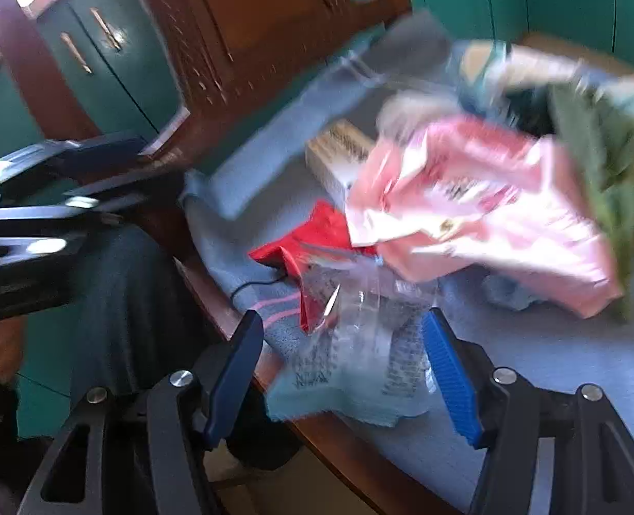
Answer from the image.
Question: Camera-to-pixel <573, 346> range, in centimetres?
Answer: 11.7 cm

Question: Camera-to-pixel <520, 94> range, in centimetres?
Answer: 13.8 cm

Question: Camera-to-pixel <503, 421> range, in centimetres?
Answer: 5.7 cm

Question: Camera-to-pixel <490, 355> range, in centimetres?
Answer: 13.7 cm

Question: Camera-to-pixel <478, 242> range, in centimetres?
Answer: 12.6 cm

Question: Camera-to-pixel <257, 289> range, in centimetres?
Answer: 20.1 cm

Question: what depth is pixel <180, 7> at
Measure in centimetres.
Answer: 17.9 cm

